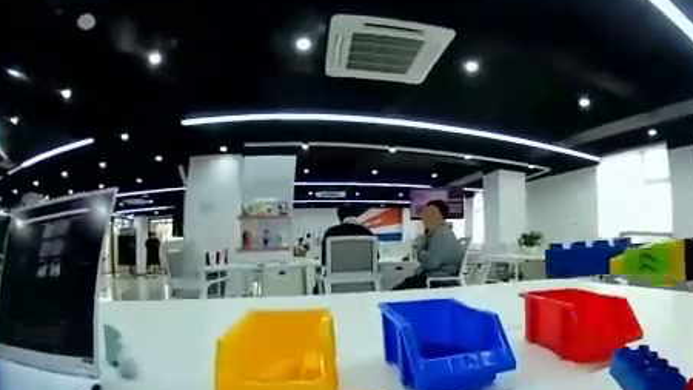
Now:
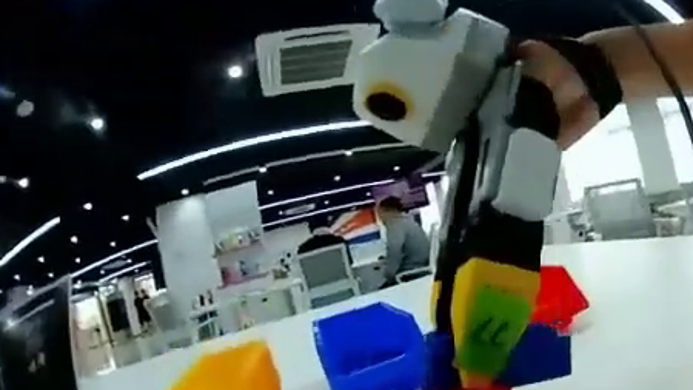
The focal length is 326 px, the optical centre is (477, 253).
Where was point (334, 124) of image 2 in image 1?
[384, 118]
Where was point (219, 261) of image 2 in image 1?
[243, 224]
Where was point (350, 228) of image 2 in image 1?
[375, 224]
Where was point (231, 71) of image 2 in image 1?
[299, 43]
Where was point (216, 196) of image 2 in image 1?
[253, 161]
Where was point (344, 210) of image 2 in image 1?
[373, 205]
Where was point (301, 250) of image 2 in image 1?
[329, 233]
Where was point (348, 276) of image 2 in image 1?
[373, 269]
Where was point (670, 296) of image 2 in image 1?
out of view
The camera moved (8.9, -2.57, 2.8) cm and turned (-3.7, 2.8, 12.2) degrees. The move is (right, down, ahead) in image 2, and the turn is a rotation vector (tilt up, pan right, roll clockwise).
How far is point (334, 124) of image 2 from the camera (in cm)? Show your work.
Same point in image 1: (384, 118)
Lens distortion: too large to triangulate
Depth by eye ≈ 354.2 cm
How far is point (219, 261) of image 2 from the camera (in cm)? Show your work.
Same point in image 1: (243, 224)
Lens distortion: too large to triangulate
Depth by eye ≈ 294.8 cm
